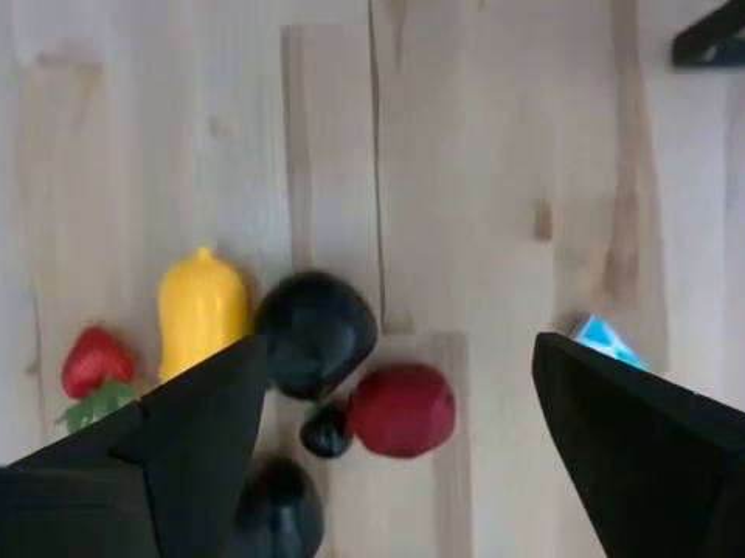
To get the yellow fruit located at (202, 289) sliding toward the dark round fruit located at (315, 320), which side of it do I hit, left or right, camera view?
Left
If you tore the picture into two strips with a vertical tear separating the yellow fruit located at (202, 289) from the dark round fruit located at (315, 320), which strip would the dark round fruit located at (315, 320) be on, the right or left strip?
Right
